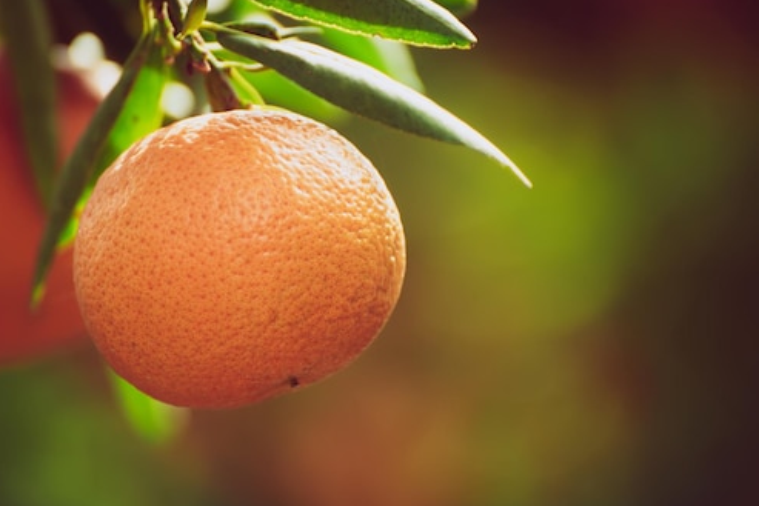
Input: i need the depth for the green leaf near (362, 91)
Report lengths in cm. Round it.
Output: Roughly 30 cm from the viewpoint.
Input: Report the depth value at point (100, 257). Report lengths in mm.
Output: The camera is 296 mm from point (100, 257).
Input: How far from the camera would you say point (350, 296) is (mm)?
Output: The depth is 294 mm.
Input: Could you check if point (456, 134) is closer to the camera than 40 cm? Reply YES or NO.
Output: YES
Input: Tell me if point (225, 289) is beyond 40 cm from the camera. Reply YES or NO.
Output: NO
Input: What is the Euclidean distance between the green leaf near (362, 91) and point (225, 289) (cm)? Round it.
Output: Estimated: 4 cm.
